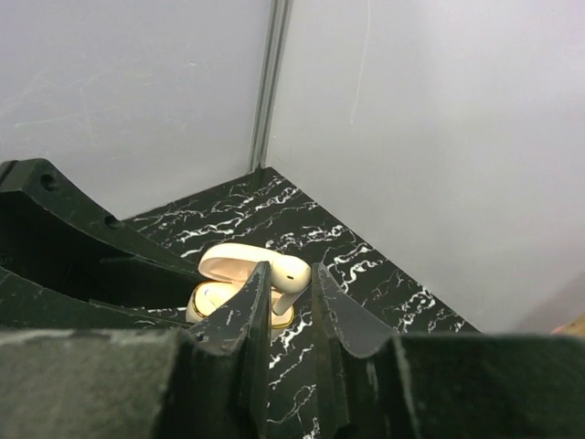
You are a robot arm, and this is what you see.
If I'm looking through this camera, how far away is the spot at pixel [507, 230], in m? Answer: Its depth is about 0.588 m.
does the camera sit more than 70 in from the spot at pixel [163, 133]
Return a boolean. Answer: false
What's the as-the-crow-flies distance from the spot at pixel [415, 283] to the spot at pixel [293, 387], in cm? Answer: They're about 35.4 cm apart.
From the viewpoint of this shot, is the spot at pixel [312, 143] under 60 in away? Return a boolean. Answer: true
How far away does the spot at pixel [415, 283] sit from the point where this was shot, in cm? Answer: I'd estimate 75.6 cm.
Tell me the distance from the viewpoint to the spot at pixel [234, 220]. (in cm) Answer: Its depth is about 78.4 cm.
